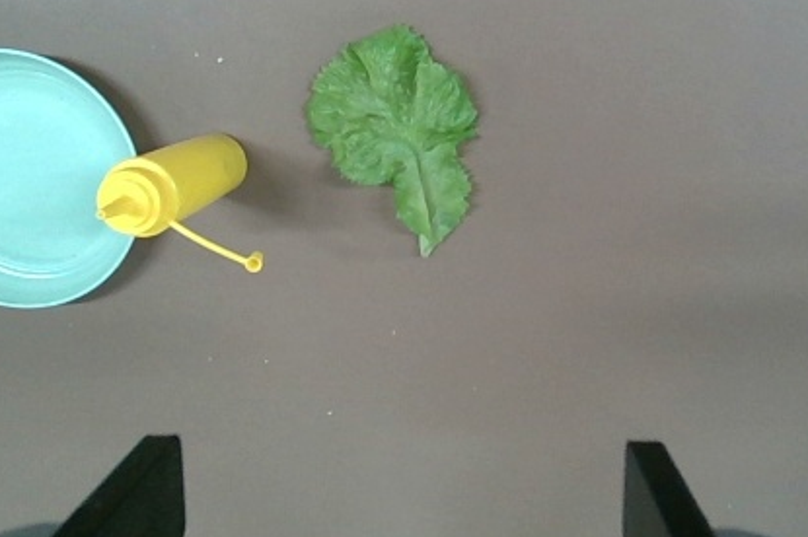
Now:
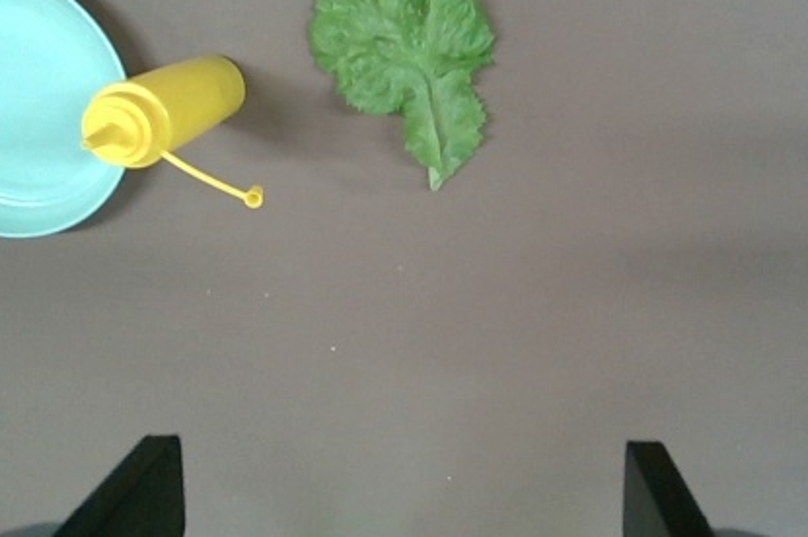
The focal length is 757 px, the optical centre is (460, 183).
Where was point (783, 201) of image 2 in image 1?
[756, 260]
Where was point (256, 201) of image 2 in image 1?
[256, 266]
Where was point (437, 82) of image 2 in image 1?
[425, 155]
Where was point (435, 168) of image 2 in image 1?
[425, 235]
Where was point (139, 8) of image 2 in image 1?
[150, 92]
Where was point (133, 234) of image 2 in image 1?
[139, 304]
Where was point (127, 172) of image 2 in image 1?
[136, 241]
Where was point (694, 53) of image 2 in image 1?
[663, 123]
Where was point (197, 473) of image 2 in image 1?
out of view
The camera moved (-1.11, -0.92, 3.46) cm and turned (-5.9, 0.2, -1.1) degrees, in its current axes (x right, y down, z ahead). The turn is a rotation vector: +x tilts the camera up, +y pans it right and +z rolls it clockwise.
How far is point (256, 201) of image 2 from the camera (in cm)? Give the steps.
In image 1: (256, 266)
Lens distortion: small
With the camera's turn undone = (256, 266) rotated by (5.9, -0.2, 1.1) degrees = (254, 184)
Parallax in y = 184 - 201 = -17 px
Pixels from centre = 184 - 183 = 1 px
Depth = (focal length * move down - pixels from centre * move ahead) / parallax = (757 * (-0.92) - 1 * 3.46) / (-17) = (-696.44 - 3.46) / (-17) = -699.9 / (-17) = 41.2 cm
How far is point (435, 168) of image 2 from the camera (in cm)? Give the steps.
In image 1: (425, 235)
Lens distortion: small
With the camera's turn undone = (425, 235) rotated by (5.9, -0.2, 1.1) degrees = (422, 156)
Parallax in x = 422 - 435 = -13 px
Pixels from centre = 422 - 460 = -38 px
Depth = (focal length * move right - pixels from centre * move ahead) / parallax = (757 * (-1.11) - (-38) * 3.46) / (-13) = (-840.27 - (-131.48)) / (-13) = -708.79 / (-13) = 54.5 cm
